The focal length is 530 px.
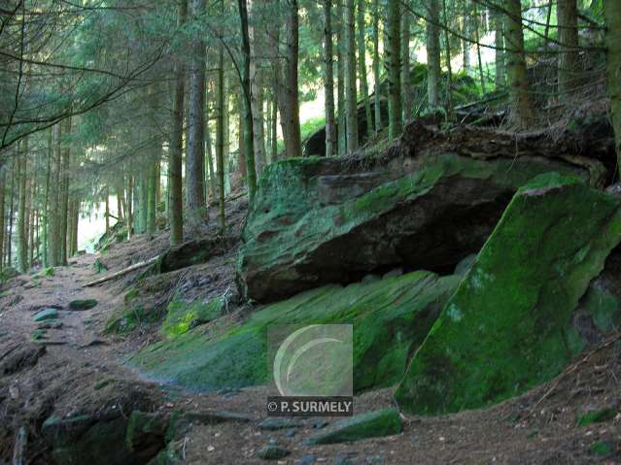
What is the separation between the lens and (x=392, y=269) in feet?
22.8

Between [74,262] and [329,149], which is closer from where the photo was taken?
[329,149]

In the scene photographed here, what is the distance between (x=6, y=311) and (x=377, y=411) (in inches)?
438

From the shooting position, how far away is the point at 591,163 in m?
5.76

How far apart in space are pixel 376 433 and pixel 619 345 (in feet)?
6.15

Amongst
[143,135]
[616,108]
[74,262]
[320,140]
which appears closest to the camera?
[616,108]

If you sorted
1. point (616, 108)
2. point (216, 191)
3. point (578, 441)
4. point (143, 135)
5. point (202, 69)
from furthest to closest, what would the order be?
1. point (216, 191)
2. point (143, 135)
3. point (202, 69)
4. point (616, 108)
5. point (578, 441)

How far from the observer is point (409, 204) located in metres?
6.51

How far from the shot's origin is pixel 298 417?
4.78m

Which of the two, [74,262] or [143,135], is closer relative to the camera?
[143,135]

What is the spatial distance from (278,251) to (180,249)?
4.38 m

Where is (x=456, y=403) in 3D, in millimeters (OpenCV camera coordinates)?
(1153, 1353, 4216)

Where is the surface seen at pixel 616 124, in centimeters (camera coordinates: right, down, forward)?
(238, -84, 415)

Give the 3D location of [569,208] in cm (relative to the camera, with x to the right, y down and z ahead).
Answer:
(220, -21, 454)

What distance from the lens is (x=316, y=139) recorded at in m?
19.6

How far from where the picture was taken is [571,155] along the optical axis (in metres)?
5.94

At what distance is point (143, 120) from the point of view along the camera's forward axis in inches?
530

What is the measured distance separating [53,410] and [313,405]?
10.1ft

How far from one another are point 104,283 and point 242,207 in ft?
15.2

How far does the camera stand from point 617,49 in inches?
162

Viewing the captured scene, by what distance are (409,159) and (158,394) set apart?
4.06 meters

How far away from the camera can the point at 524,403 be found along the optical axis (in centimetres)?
387

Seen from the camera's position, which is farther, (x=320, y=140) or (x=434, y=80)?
(x=320, y=140)
